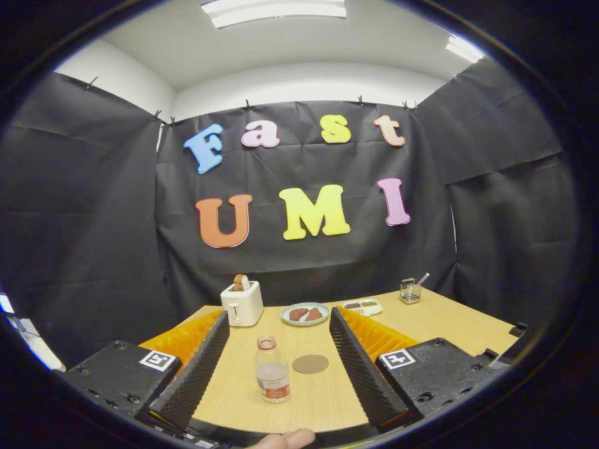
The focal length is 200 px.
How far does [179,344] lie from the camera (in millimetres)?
78

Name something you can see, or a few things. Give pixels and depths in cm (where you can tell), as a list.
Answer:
- toaster (242, 302): 67.5 cm
- plate (306, 313): 74.0 cm
- coaster (310, 364): 40.8 cm
- wire holder (409, 290)
- wooden tabletop (453, 330)
- bottle (271, 370): 25.2 cm

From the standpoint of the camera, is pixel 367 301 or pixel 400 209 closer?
pixel 367 301

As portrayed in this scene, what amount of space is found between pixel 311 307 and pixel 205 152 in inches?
46.16

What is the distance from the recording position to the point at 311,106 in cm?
117.8

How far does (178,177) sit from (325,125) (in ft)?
3.278

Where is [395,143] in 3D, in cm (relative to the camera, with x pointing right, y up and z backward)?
(64.4, 60.6, -114.0)

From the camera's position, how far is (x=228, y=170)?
1104 millimetres

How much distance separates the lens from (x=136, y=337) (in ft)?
2.053

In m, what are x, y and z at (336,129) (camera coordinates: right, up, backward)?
(0.246, 0.692, -1.160)

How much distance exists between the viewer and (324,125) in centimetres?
116.2

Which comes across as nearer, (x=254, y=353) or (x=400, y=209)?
(x=254, y=353)

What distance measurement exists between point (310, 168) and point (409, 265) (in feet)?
2.785

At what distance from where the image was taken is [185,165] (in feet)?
3.625

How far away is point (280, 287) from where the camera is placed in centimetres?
98.7

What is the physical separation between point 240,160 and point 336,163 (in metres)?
0.558

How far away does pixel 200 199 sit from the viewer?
42.32 inches

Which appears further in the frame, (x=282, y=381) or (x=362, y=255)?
(x=362, y=255)
